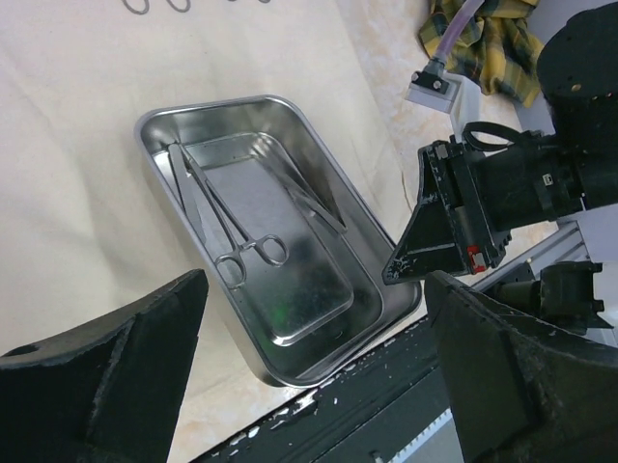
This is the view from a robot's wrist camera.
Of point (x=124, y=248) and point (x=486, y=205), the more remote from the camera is point (x=124, y=248).
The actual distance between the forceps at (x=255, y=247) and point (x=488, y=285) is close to 0.388 meters.
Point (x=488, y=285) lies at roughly 0.571 meters from the camera.
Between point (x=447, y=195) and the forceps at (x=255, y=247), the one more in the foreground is point (x=447, y=195).
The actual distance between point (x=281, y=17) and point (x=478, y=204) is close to 0.360 meters.
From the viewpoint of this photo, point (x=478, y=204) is 0.251 meters away.
